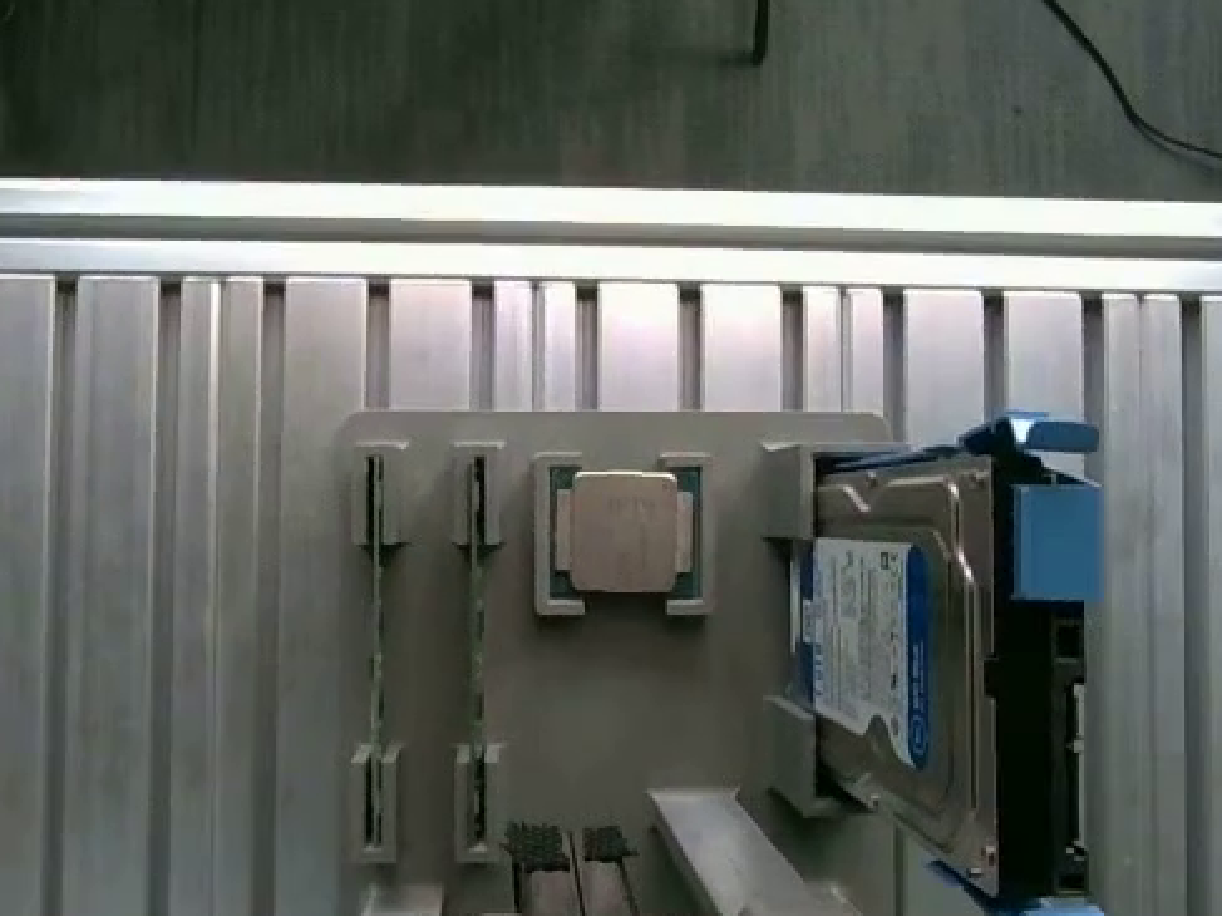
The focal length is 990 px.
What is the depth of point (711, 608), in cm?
35.7
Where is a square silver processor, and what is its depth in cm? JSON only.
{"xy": [626, 545], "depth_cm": 35.5}
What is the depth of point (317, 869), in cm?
36.7
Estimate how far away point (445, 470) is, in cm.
37.0
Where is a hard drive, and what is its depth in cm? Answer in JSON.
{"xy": [949, 570], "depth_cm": 24.1}
